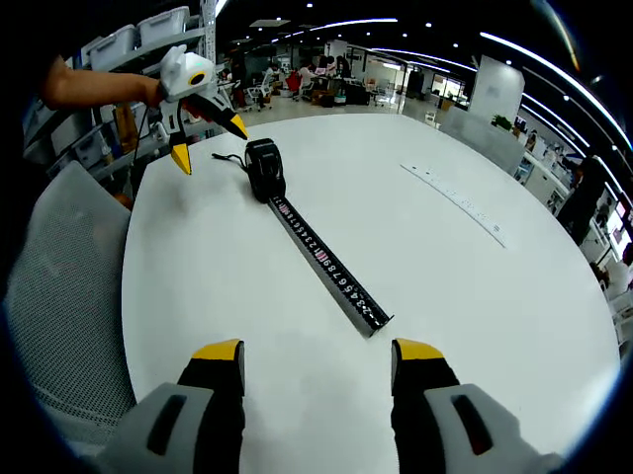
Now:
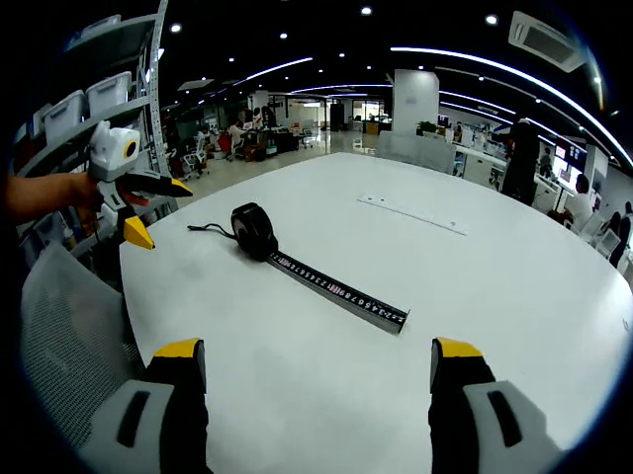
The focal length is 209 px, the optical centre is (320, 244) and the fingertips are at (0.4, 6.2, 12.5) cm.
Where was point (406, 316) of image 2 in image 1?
[387, 321]
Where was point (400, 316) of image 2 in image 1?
[380, 319]
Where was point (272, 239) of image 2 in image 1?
[281, 180]
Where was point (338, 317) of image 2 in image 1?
[315, 292]
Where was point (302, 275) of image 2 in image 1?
[295, 228]
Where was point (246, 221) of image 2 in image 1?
[254, 156]
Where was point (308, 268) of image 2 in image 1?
[303, 222]
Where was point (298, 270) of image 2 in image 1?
[293, 221]
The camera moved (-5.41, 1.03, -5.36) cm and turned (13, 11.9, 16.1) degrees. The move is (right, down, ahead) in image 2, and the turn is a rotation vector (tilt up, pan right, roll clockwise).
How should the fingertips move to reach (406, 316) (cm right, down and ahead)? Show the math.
Match in image 1: (387, 321)
Lens distortion: too large to triangulate
Estimated depth ≈ 22.9 cm
Right of the camera ≈ 10.5 cm
Down from the camera ≈ 8.8 cm
Offset = (right, down, depth) - fingertips = (10.5, 8.8, 22.9) - (0.4, 6.2, 12.5) = (10.1, 2.6, 10.4) cm
Would the fingertips close on that exact spot? no
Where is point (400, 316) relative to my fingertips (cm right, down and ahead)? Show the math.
Match in image 1: (380, 319)
Lens distortion: too large to triangulate
Estimated depth ≈ 22.8 cm
Right of the camera ≈ 9.7 cm
Down from the camera ≈ 8.6 cm
Offset = (right, down, depth) - fingertips = (9.7, 8.6, 22.8) - (0.4, 6.2, 12.5) = (9.3, 2.4, 10.3) cm
Would the fingertips close on that exact spot? no
